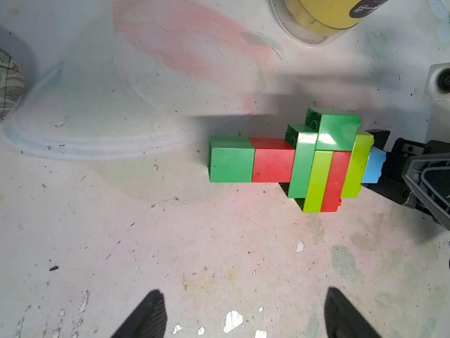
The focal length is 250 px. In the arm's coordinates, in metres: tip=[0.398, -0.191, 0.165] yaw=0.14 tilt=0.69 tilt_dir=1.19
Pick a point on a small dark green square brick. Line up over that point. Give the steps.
Small dark green square brick: at (230, 161)
Spot straight below the gripper: (182, 227)
Offset right in the image ≈ 0.028 m
Offset up in the image ≈ 0.056 m
Image right, in the arm's axes = (cos(yaw), sin(yaw)) = (cos(0.14), sin(0.14)) = (0.990, 0.140)
Image up, in the arm's axes = (-sin(yaw), cos(yaw)) = (-0.140, 0.990)
Move = offset right × image right + offset up × image up = 0.028 × (0.990, 0.140) + 0.056 × (-0.140, 0.990) = (0.020, 0.059) m
New position = tip + move = (0.398, -0.191) + (0.020, 0.059) = (0.418, -0.132) m
Distance to move = √(0.020² + 0.059²) = 0.062 m
Lined up before the move (within 0.02 m)? 0.062 ≥ 0.02, so no
